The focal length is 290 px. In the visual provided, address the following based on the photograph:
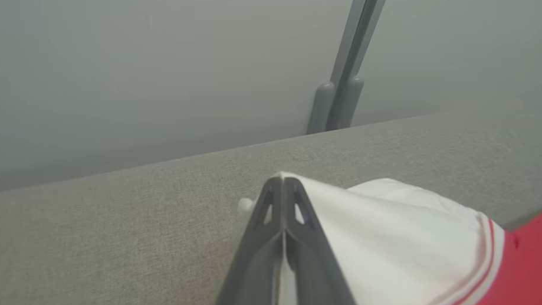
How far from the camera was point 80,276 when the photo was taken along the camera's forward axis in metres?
0.170

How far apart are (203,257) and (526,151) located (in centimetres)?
38.9

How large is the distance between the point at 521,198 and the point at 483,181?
38 millimetres

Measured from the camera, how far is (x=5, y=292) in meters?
0.159

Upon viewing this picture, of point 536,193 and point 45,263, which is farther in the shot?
point 536,193

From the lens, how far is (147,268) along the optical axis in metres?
0.177

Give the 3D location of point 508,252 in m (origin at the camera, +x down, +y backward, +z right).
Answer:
(0.077, -0.205, 0.184)

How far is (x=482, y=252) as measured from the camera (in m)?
0.194

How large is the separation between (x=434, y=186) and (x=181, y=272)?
226 millimetres

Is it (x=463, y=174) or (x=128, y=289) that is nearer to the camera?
(x=128, y=289)

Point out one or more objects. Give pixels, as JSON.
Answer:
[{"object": "white sleeve", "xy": [401, 246]}]

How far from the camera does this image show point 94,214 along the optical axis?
7.95 inches

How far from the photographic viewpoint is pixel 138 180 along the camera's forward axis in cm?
23.0

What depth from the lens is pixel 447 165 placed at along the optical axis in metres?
0.283

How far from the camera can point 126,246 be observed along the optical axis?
0.187m

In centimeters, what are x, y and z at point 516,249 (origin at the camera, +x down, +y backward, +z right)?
(7.8, -21.2, 19.8)

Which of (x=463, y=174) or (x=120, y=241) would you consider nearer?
(x=120, y=241)

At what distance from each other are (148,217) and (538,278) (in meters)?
0.286
